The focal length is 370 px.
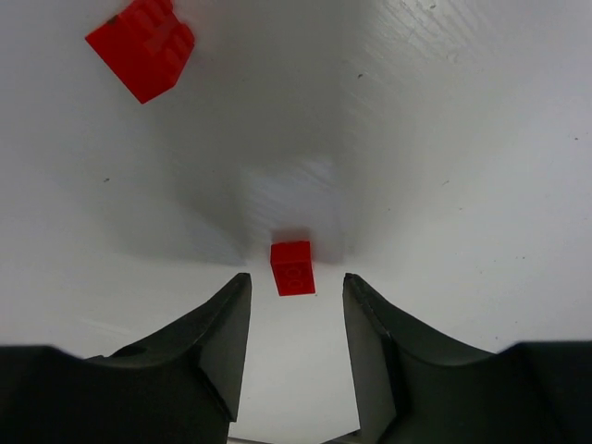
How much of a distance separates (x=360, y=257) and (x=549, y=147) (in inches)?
3.09

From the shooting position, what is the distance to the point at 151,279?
16.2 cm

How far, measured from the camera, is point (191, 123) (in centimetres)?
10.8

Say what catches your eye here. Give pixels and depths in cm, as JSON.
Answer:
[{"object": "small red lego", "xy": [293, 268], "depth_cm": 13.9}, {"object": "larger red lego", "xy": [141, 47], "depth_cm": 7.1}]

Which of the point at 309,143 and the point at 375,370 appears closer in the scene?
the point at 375,370

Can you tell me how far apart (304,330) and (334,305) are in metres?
0.029

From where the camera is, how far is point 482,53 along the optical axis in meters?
0.096

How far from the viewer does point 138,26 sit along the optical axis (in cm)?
7.0

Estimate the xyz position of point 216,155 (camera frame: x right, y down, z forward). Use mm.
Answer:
(-27, -23, 116)

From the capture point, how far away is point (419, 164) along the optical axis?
0.398ft

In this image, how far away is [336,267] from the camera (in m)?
0.161

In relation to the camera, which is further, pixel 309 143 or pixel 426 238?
pixel 426 238

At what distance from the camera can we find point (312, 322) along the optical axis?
19.4cm

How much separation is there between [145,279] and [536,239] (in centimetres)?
16.9

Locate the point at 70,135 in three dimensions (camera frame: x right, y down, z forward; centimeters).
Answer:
(-7.0, -2.7, 10.9)

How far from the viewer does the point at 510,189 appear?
0.131 m

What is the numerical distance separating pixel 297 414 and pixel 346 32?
0.301 meters

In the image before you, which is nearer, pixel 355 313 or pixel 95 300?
pixel 355 313
